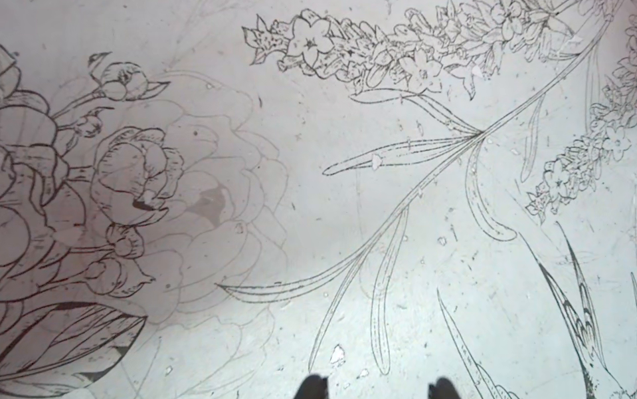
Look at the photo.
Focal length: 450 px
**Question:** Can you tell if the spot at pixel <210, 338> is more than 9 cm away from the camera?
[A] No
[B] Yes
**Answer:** B

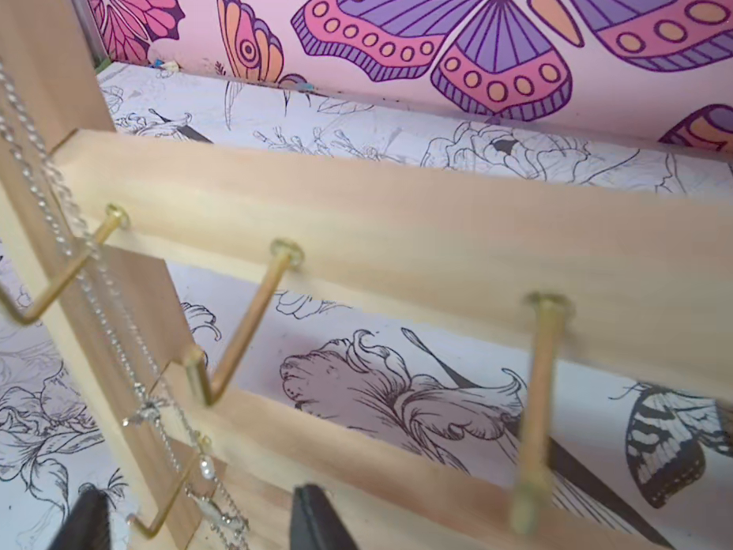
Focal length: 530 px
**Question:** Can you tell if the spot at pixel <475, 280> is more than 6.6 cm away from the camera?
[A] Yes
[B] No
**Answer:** A

